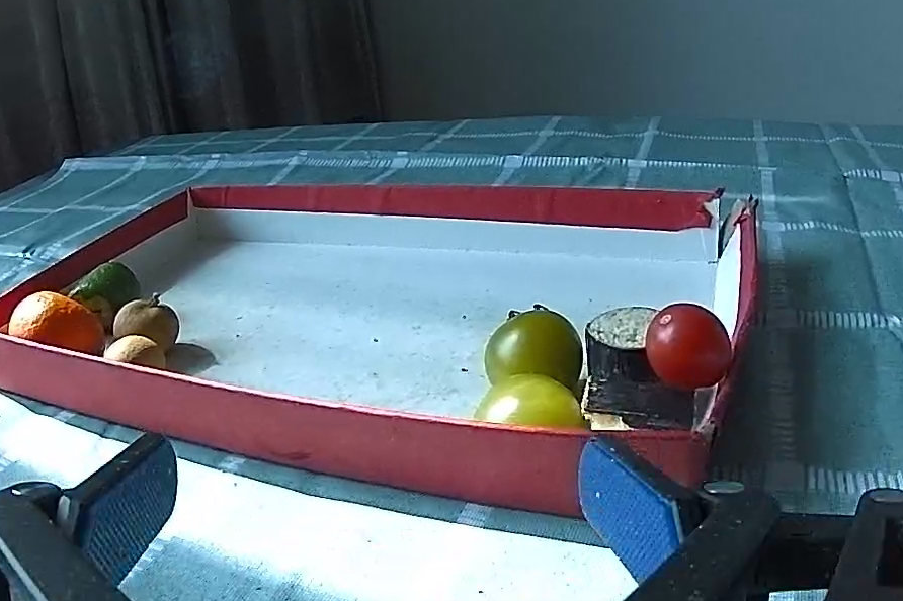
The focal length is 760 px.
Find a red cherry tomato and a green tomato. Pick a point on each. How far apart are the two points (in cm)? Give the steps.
Red cherry tomato: pixel (688, 346), depth ~ 20.4 cm
Green tomato: pixel (519, 401), depth ~ 21.1 cm
Difference in the image plane ~ 5.1 cm
Depth difference = 21.1 - 20.4 = 0.7 cm
Straight-line distance = sqrt(difference in the image plane**2 + depth difference**2) = sqrt(5.1**2 + 0.7**2) = 5.1 cm
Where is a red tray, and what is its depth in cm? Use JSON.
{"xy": [350, 259], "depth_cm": 40.0}
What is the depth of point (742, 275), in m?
0.275
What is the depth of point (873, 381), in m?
0.231
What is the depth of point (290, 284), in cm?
38.1
